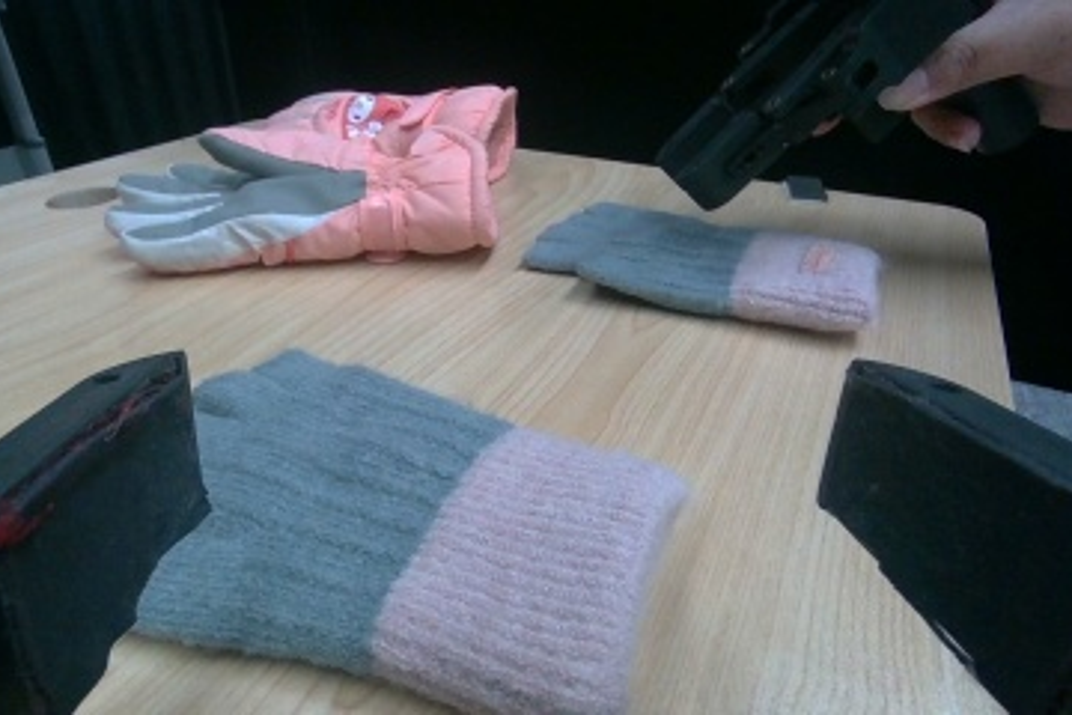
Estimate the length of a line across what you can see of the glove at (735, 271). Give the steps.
Real size ≈ 15.4 cm
Edges: (537, 239), (878, 295)
Size in pixels = √((878 − 537)² + (295 − 239)²) = 346 px
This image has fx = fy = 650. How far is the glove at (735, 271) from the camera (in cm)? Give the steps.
Depth = focal length × real size ÷ size in pixels = 650 × 15.4 ÷ 346 = 28.9 cm
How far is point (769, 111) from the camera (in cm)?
25.9
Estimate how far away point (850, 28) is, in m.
0.238
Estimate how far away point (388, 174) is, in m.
0.331
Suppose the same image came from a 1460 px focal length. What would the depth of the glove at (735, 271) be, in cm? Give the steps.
Depth = focal length × real size ÷ size in pixels = 1460 × 15.4 ÷ 346 = 65.0 cm
